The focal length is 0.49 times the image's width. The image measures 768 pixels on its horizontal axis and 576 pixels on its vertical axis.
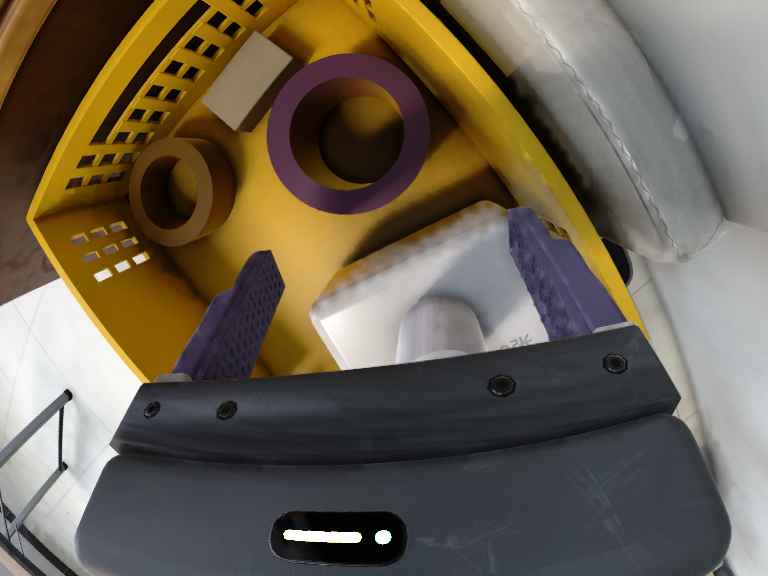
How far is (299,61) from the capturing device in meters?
0.221

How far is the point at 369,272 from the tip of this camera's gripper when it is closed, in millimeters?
49

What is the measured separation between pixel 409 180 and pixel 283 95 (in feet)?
0.266

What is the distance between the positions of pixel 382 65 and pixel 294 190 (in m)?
0.080

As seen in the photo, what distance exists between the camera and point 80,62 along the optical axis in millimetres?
135

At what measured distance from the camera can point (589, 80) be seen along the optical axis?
0.094 metres

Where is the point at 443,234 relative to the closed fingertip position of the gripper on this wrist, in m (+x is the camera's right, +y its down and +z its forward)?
(0.029, -0.012, 0.042)

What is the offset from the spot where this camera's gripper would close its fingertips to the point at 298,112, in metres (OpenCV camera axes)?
(-0.048, -0.078, 0.032)

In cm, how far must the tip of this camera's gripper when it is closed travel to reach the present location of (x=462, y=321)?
4.5

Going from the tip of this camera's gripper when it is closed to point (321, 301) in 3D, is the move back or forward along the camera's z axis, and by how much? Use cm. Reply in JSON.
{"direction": "forward", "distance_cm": 4.7}

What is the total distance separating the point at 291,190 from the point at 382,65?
0.265 ft

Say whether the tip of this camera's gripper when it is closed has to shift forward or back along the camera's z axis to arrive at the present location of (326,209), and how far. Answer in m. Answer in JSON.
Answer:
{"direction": "forward", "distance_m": 0.041}

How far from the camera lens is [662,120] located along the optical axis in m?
0.095

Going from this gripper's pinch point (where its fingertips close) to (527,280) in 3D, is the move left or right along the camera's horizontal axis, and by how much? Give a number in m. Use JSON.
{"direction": "right", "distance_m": 0.047}

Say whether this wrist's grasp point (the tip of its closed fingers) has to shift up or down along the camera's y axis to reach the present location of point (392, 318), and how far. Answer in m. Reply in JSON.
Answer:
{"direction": "down", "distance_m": 0.032}

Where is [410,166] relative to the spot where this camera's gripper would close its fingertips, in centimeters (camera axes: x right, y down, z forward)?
(1.1, -4.5, 3.0)

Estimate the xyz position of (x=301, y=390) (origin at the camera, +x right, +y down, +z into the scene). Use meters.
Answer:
(-0.015, 0.019, 0.066)

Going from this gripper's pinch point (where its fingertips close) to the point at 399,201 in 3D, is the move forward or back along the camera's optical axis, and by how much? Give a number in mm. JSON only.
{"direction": "forward", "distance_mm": 95}

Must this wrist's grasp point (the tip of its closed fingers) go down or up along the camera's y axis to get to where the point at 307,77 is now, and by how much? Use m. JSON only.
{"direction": "up", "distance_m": 0.093}

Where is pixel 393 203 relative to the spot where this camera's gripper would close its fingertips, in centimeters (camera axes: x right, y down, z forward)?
(0.4, -4.1, 9.6)
